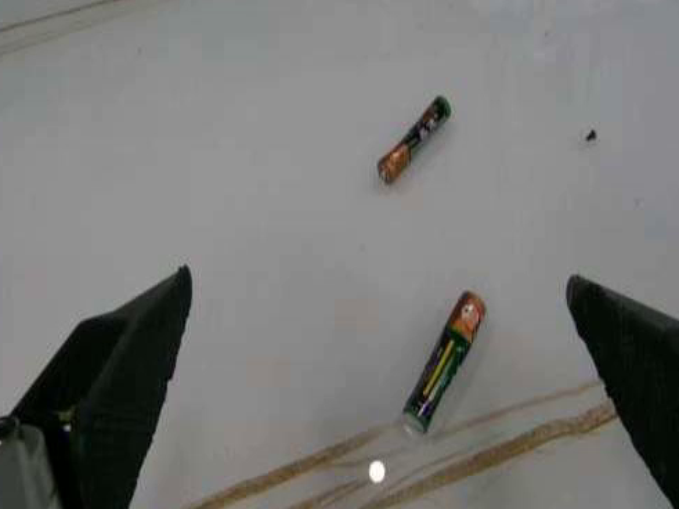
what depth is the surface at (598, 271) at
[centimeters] 16.8 centimeters
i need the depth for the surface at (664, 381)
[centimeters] 8.6 centimeters
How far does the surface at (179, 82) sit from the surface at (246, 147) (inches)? 3.0 inches
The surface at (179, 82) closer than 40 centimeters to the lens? yes
